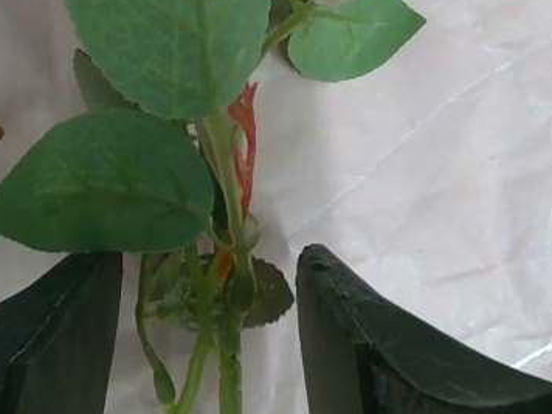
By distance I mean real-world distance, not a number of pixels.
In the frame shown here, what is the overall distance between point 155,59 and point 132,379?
8.5cm

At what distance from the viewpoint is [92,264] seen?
0.403ft

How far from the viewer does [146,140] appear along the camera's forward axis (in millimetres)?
109

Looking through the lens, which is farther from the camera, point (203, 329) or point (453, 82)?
point (453, 82)

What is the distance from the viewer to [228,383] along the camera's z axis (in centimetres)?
14.3

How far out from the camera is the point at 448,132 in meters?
0.174

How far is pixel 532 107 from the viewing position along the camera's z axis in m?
0.179

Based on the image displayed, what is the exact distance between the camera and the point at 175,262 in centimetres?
13.2

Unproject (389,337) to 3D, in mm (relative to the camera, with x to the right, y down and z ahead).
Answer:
(15, 18, 94)

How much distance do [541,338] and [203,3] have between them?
13.4cm

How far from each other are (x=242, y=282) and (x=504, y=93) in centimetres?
9.1

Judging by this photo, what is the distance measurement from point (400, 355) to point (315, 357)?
3.3cm

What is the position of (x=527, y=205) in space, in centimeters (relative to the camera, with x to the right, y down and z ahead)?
(6.5, -0.1, 18.0)

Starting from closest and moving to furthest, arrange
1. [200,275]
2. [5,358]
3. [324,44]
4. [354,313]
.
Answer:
[5,358] < [354,313] < [200,275] < [324,44]

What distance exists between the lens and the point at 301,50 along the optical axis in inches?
6.18

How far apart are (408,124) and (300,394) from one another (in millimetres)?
72

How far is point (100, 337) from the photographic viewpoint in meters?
0.120

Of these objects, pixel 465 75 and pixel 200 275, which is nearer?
pixel 200 275

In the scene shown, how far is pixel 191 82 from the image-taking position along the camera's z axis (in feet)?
0.336

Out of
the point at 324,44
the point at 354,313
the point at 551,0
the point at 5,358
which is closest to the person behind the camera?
the point at 5,358

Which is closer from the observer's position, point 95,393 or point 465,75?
point 95,393

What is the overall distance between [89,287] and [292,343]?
0.068 metres

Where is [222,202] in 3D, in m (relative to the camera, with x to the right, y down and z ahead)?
(-0.010, -0.001, 0.123)
